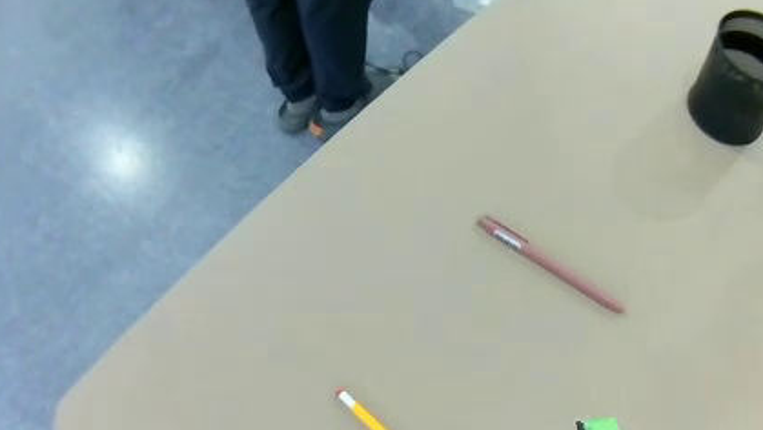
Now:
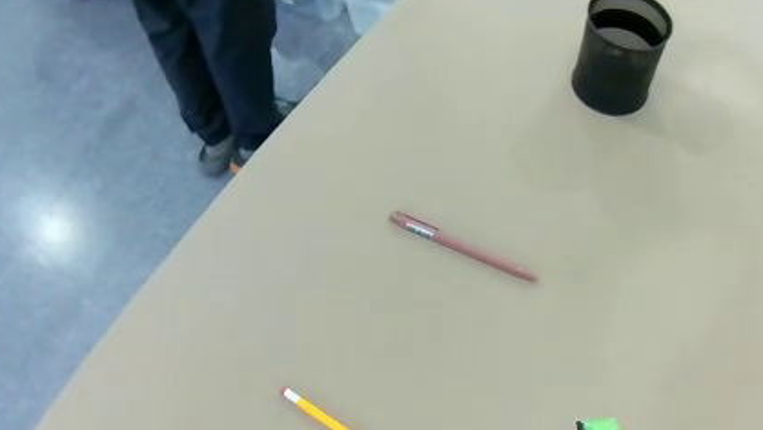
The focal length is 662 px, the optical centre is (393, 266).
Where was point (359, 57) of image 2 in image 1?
[463, 42]
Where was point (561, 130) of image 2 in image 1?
[669, 152]
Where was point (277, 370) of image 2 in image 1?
[331, 366]
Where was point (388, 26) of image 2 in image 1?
[498, 13]
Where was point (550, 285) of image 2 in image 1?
[636, 318]
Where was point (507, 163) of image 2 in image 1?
[608, 179]
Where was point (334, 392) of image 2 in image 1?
[390, 401]
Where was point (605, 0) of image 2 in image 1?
[736, 21]
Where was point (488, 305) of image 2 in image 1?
[568, 332]
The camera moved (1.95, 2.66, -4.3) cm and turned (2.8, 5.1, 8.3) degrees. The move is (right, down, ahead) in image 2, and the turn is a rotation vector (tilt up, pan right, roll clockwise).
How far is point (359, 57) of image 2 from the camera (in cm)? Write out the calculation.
Same point in image 1: (463, 42)
Lens distortion: too large to triangulate
Estimated depth ≈ 68.2 cm
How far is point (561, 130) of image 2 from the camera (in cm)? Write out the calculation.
Same point in image 1: (669, 152)
Lens distortion: too large to triangulate
Estimated depth ≈ 62.9 cm
